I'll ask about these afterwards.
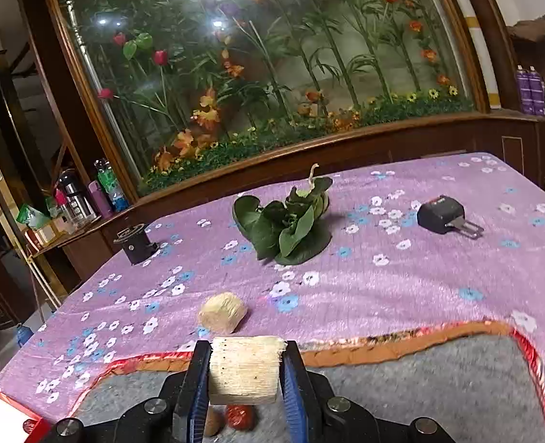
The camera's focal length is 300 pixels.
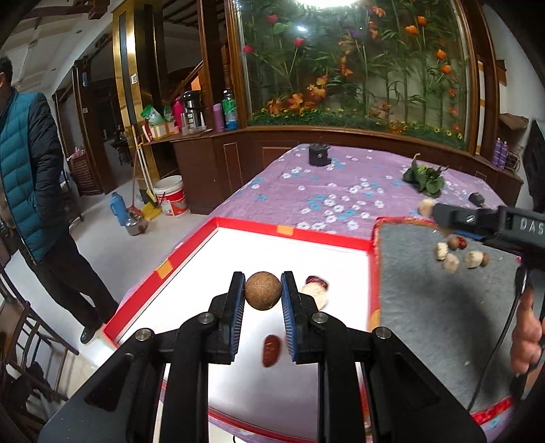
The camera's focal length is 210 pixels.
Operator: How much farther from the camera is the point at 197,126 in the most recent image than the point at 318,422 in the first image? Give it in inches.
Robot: 63.5 in
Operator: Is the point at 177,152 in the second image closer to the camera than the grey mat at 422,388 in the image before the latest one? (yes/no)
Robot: no
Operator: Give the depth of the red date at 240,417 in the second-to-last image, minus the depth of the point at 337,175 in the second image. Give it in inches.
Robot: -15.2 in
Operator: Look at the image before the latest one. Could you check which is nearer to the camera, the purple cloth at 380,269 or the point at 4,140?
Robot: the purple cloth at 380,269
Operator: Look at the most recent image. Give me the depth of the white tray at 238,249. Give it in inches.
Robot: 12.5 in
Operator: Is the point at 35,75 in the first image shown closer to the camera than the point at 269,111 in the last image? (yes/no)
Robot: no
